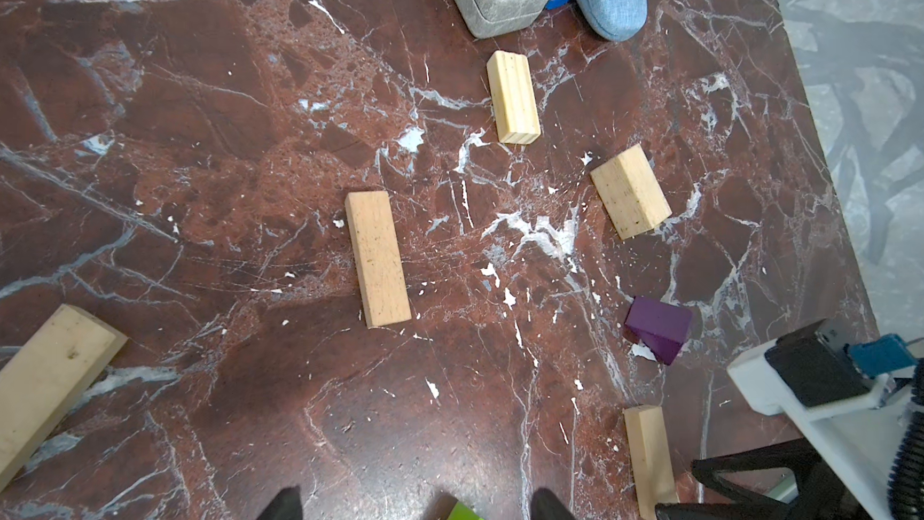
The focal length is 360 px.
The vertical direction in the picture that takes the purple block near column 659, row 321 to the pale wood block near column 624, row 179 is up.
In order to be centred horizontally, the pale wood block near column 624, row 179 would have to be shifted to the left.
